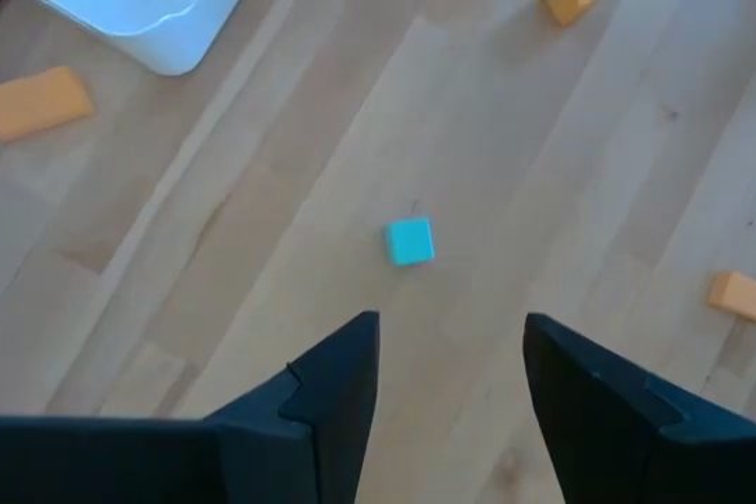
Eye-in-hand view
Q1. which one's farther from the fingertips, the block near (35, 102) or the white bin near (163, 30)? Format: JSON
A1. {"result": "block"}

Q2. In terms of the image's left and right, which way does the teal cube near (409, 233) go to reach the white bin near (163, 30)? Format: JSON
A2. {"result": "left"}

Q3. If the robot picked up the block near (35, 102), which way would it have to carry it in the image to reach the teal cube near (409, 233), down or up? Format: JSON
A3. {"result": "down"}

